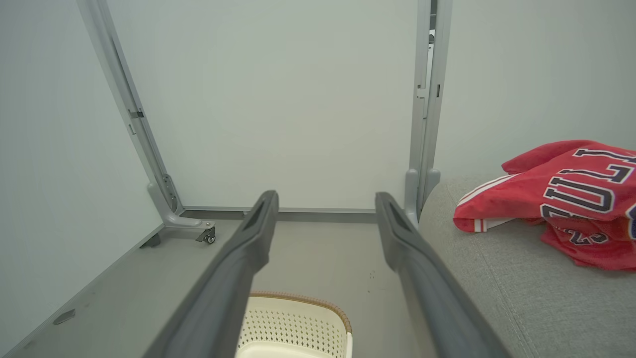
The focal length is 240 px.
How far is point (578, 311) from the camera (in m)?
0.222
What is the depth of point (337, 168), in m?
0.853
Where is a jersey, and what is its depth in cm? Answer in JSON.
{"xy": [566, 187], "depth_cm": 25.0}
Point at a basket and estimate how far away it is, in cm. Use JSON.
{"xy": [296, 326], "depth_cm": 52.3}
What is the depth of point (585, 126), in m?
0.647
